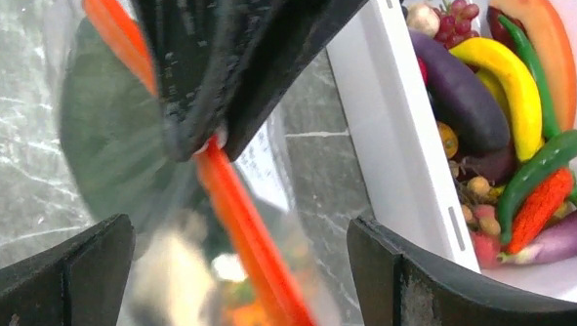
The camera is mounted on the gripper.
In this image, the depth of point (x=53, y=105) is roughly 369 millimetres.
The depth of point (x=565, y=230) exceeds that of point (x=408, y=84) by 123 millimetres.
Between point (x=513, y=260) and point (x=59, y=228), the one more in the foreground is point (x=59, y=228).
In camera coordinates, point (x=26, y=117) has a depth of 358 millimetres.
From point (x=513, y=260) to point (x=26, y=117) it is 503 millimetres.
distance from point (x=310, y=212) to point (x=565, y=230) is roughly 277 millimetres
